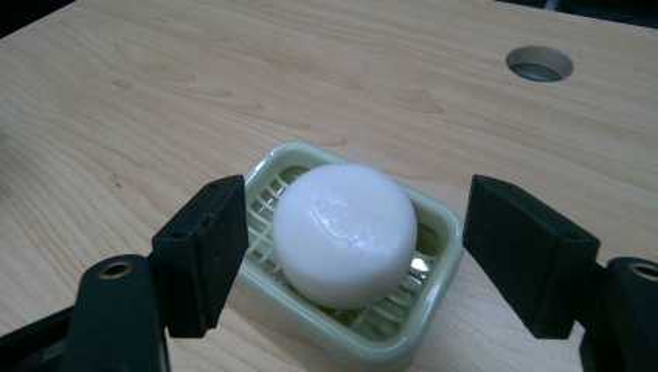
Could you check which is nearer to the camera, pixel column 176, row 28 or pixel column 467, row 268? Tell me briefly.
Pixel column 467, row 268 is nearer the lens.
Could you check which is nearer to the camera, pixel column 529, row 183 or pixel column 190, row 175? Tell me briefly.
Pixel column 529, row 183 is nearer the lens.
Could you check which is nearer to the camera, pixel column 494, row 245 or pixel column 152, row 56? Tell me briefly.
Pixel column 494, row 245 is nearer the lens.
camera to pixel column 194, row 123 distance pls
Round it. Tell me briefly.
I'd estimate 28 cm.
So how far is pixel column 176, row 28 from pixel column 194, row 123? Round it. Tell me briefly.
They're about 17 cm apart.
How distant is pixel column 467, row 268 from pixel column 152, row 56? Round it. Tell me briefly.
They're about 35 cm apart.
